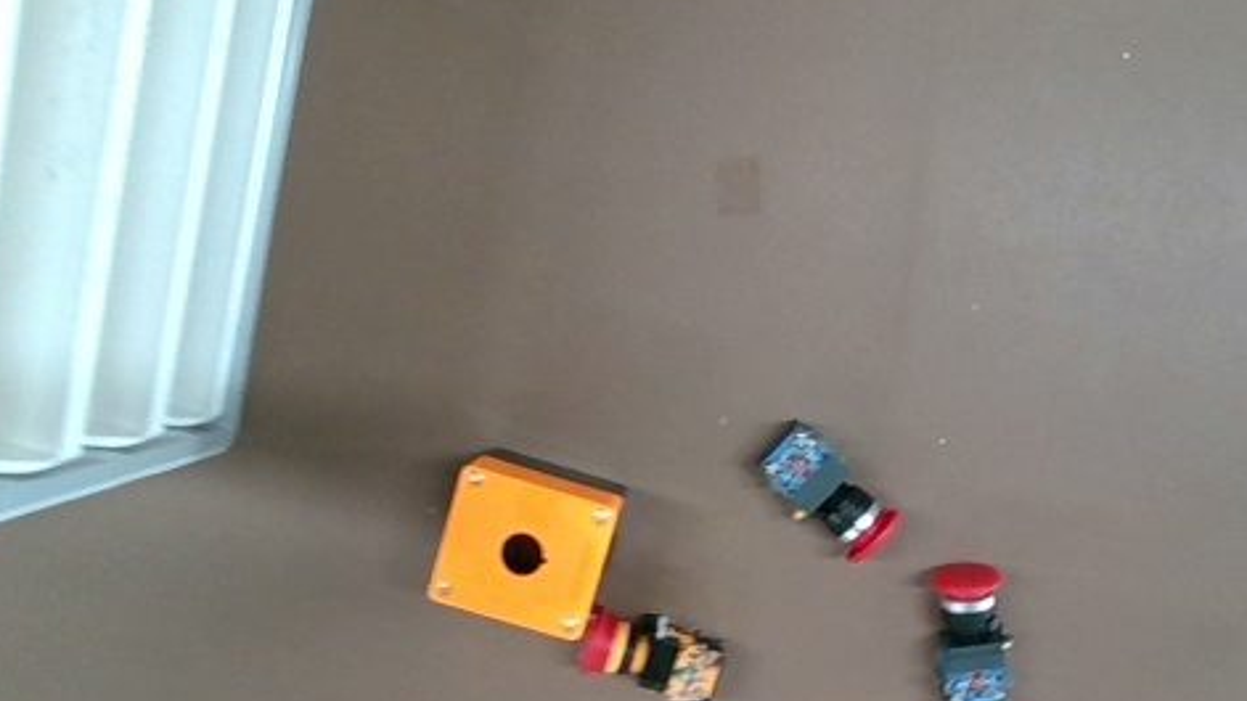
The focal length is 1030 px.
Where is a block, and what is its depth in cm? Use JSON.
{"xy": [530, 530], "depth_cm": 50.1}
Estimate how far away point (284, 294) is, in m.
0.540
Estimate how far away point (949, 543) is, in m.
0.572
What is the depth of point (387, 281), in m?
0.541
